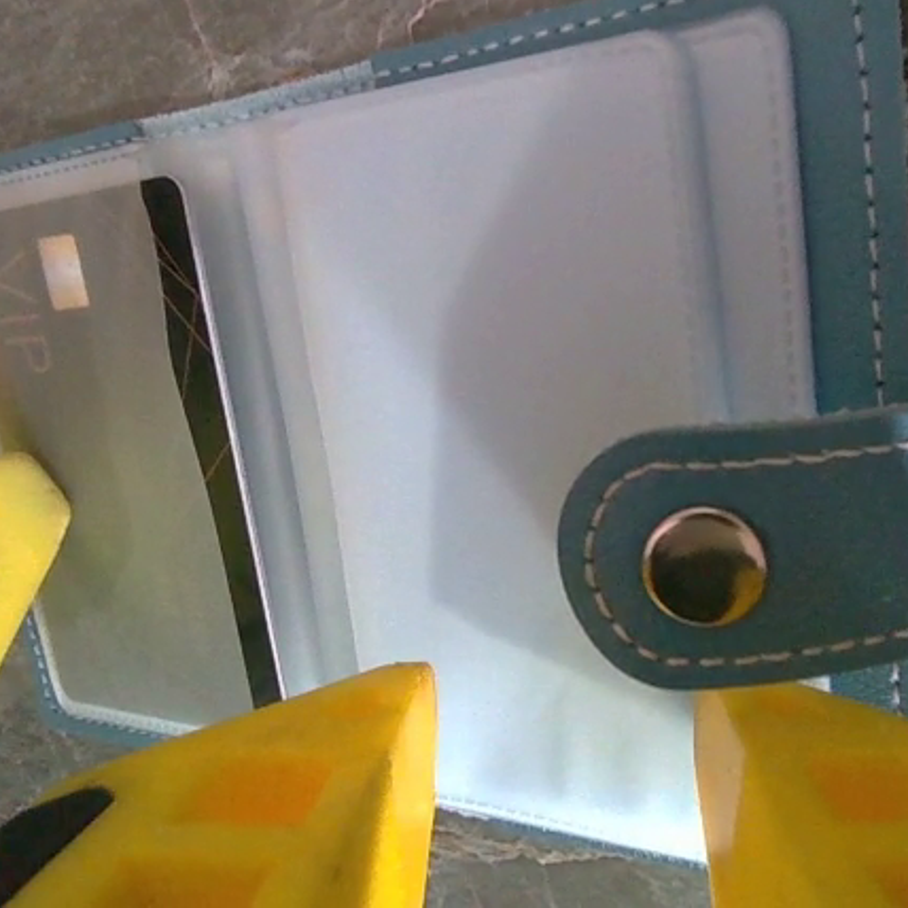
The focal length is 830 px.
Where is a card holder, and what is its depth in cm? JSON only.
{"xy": [550, 293], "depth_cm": 9.0}
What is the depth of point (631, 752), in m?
0.101
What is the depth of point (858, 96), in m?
0.077
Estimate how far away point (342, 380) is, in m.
0.105
